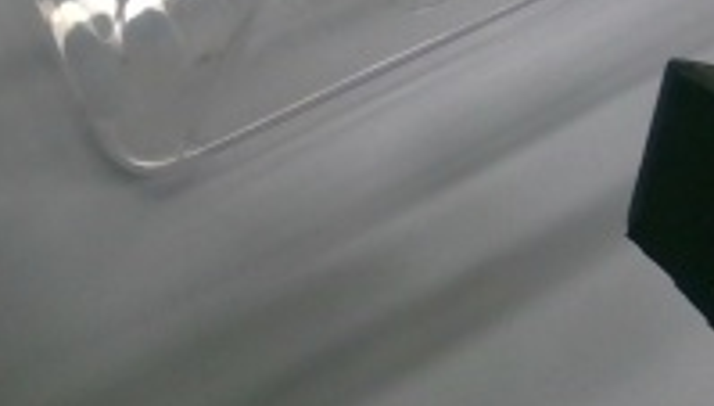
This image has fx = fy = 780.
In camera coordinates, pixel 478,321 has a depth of 0.128 metres.
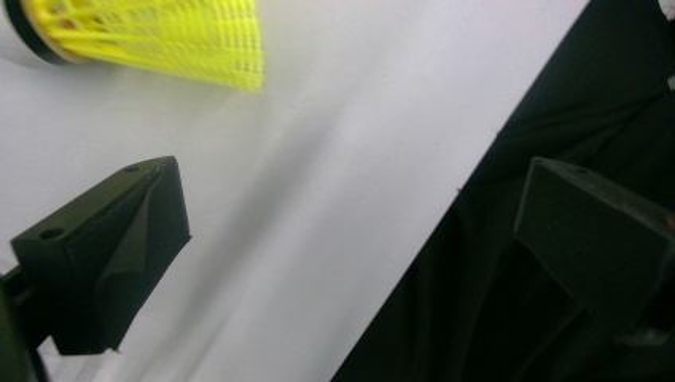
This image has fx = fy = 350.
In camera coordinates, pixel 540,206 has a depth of 0.084 metres.
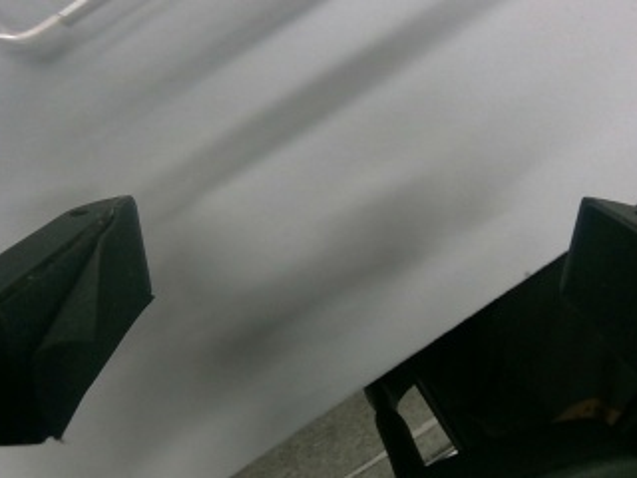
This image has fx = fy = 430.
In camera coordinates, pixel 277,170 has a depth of 0.108 metres.
